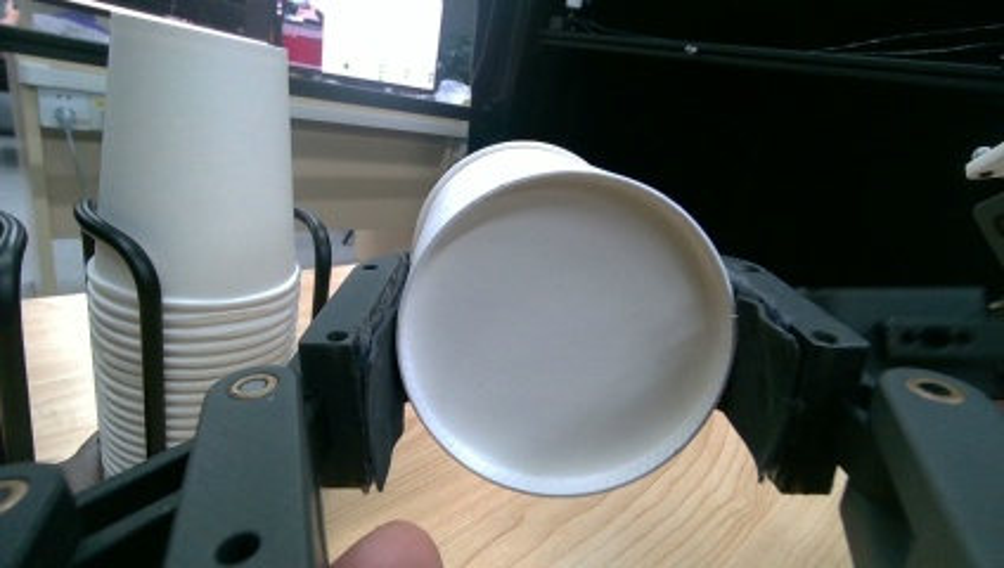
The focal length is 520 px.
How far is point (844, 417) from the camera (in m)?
0.073
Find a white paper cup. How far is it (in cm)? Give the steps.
Pixel: (567, 334)
Edge pixels: (398, 328), (732, 328)
Span in pixels = 732 - 398 = 334 px
Actual span ≈ 5.9 cm
Depth = focal length · actual span / span in pixels = 520 · 5.9 / 334 = 9.2 cm
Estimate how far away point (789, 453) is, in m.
0.077
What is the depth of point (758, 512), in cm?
30.4
